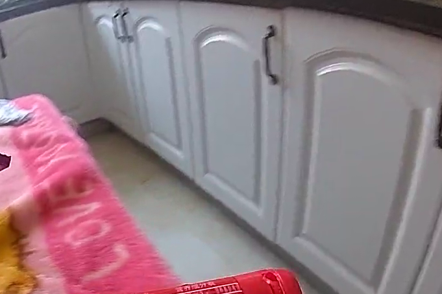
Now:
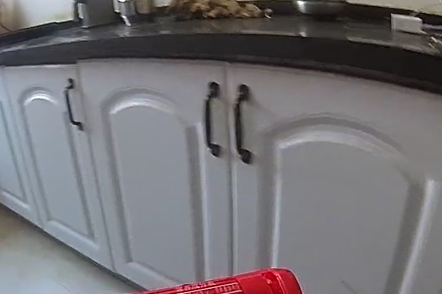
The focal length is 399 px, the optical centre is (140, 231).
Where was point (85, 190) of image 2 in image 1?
[262, 149]
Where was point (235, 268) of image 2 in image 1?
[423, 272]
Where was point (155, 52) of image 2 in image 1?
[393, 18]
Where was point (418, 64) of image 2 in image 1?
out of view
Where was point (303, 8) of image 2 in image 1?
out of view
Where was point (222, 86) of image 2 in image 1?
out of view
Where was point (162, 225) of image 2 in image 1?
[352, 206]
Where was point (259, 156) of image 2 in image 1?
out of view
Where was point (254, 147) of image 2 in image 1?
out of view
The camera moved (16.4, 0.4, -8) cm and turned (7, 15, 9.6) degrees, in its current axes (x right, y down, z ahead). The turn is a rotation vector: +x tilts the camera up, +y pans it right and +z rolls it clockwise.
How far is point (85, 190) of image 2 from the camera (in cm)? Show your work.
Same point in image 1: (262, 149)
Lens distortion: too large to triangulate
Depth ≈ 104.6 cm
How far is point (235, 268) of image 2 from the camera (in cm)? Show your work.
Same point in image 1: (423, 272)
Lens distortion: too large to triangulate
Depth ≈ 75.7 cm
